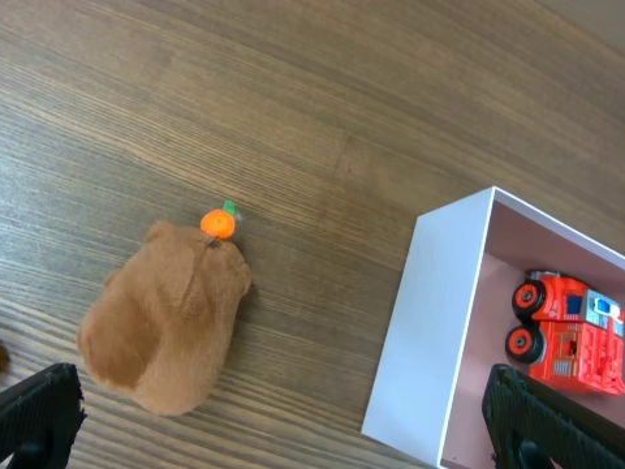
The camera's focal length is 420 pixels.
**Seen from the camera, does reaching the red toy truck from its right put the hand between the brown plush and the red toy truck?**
no

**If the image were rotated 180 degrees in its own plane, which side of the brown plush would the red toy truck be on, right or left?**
left

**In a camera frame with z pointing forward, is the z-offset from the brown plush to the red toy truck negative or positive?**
positive

